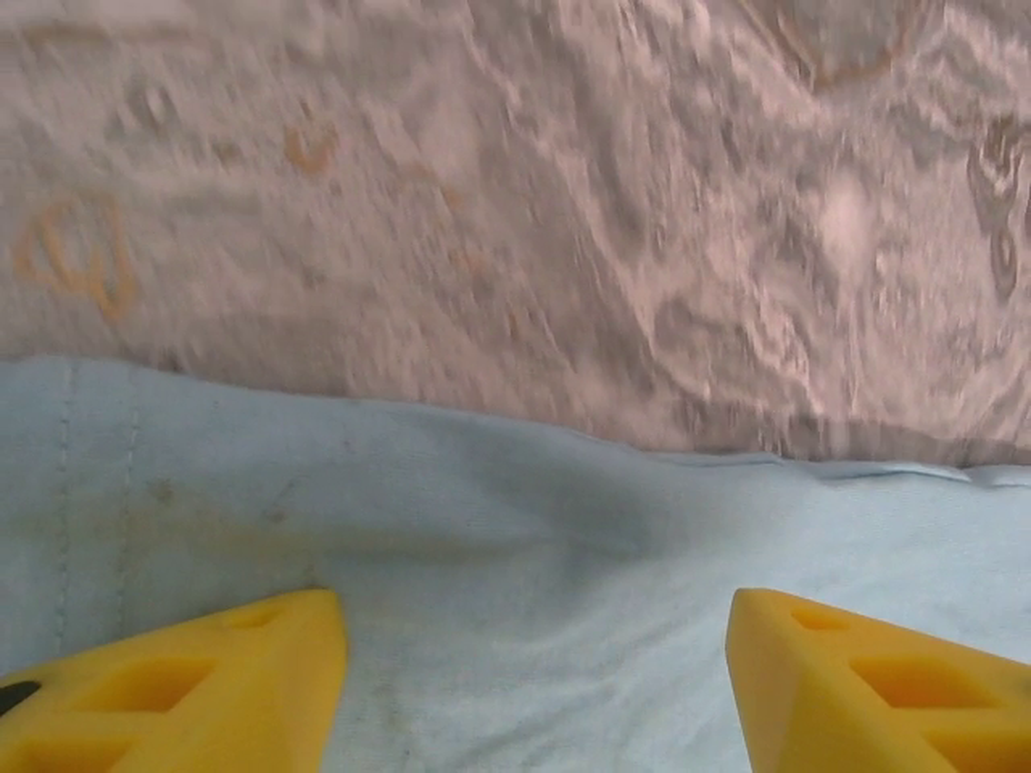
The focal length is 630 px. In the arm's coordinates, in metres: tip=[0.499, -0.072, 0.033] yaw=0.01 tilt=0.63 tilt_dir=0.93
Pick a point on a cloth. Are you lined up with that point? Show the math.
Cloth: pixel (535, 578)
Where the gripper would land, going straight down: (506, 606)
Gap right in the image ≈ 0.005 m
Gap up in the image ≈ 0.004 m
Image right, in the arm's axes = (cos(yaw), sin(yaw)) = (cos(0.01), sin(0.01)) = (1.000, 0.010)
Image up, in the arm's axes = (-sin(yaw), cos(yaw)) = (-0.010, 1.000)
Move = gap right × image right + gap up × image up = 0.005 × (1.000, 0.010) + 0.004 × (-0.010, 1.000) = (0.005, 0.004) m
New position = tip + move = (0.499, -0.072) + (0.005, 0.004) = (0.504, -0.068) m
Length of the move = √(0.005² + 0.004²) = 0.006 m
Lined up (within 0.02 m)? 0.006 < 0.02, so yes
